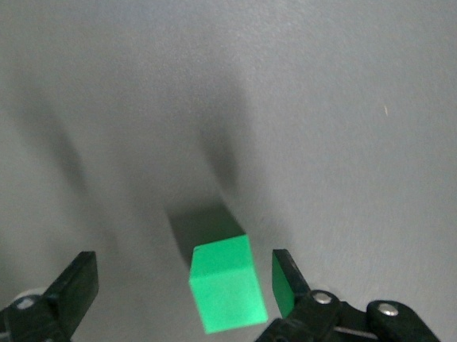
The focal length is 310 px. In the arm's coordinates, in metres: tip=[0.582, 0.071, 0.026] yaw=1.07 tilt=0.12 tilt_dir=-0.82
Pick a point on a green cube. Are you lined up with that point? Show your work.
Green cube: at (224, 282)
Spot straight below the gripper: (188, 253)
Error right in the image ≈ 0.020 m
Error up in the image ≈ -0.006 m
Image right, in the arm's axes = (cos(yaw), sin(yaw)) = (cos(1.07), sin(1.07)) = (0.480, 0.877)
Image up, in the arm's axes = (-sin(yaw), cos(yaw)) = (-0.877, 0.480)
Move = error right · image right + error up · image up = 0.020 · (0.480, 0.877) + (-0.006) · (-0.877, 0.480) = (0.015, 0.015) m
Goal = tip + move = (0.582, 0.071) + (0.015, 0.015) = (0.597, 0.086) m
Length of the move = √(0.015² + 0.015²) = 0.021 m
Lined up (within 0.02 m)? 0.021 ≥ 0.02, so no
